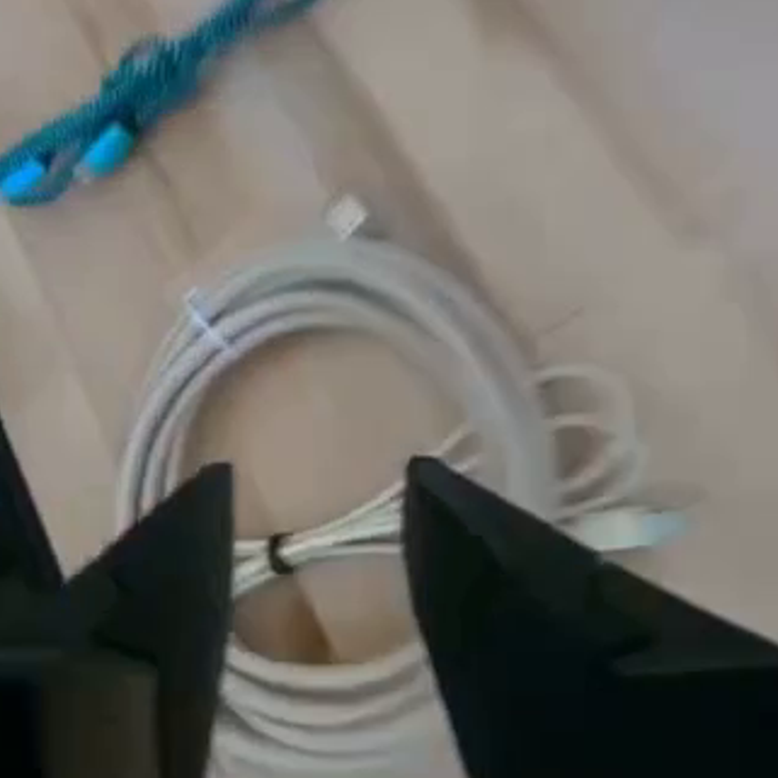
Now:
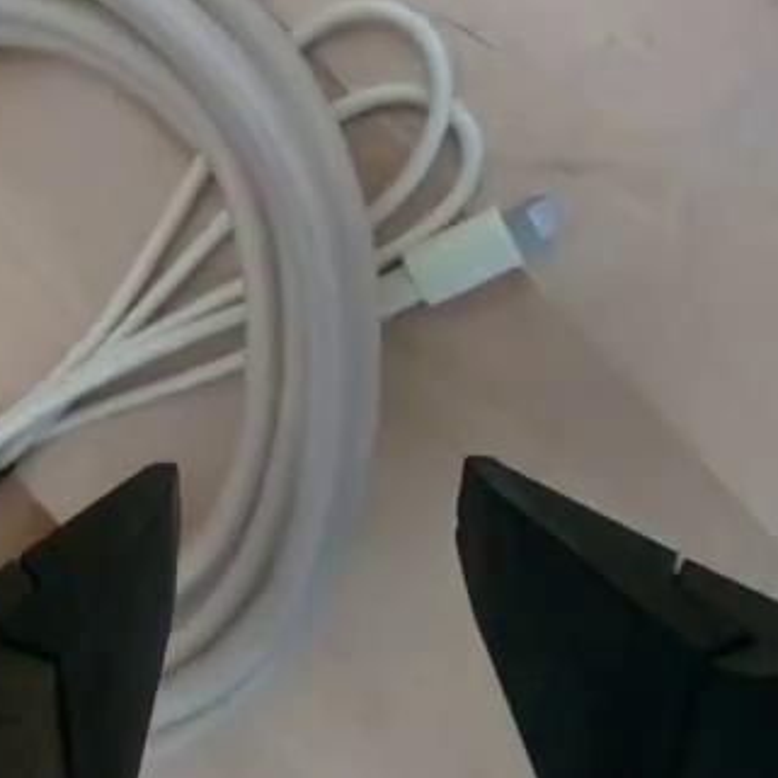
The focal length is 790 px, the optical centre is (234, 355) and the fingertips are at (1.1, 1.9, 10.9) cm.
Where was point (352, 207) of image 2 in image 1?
[549, 482]
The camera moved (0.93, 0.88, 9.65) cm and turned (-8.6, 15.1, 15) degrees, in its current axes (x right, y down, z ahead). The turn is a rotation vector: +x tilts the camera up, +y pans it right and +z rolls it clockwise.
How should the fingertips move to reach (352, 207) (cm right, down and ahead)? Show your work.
In image 1: (549, 482)
Lens distortion: small
With the camera's turn undone = (549, 482) rotated by (8.6, -15.1, -15) degrees = (332, 305)
Disparity in y = 305 - 207 = 98 px
Pixels from centre = 305 - 355 = -50 px
Depth = (focal length · move down - pixels from centre · move ahead) / disparity = (790 · 0.88 - (-50) · 9.65) / 98 = (695.2 - (-482.5)) / 98 = 1177.7 / 98 = 12.0 cm
Right of the camera = (x - centre x) · depth / focal length = (352 - 234) · 12.0 / 790 = 1.8 cm
Down from the camera = (y - centre y) · depth / focal length = (207 - 355) · 12.0 / 790 = -2.2 cm
From the fingertips = (right, down, depth) - fingertips = (1.8, -2.2, 12.0) - (1.1, 1.9, 10.9) = (0.7, -4.1, 1.1) cm
Would the fingertips close on that exact spot? no
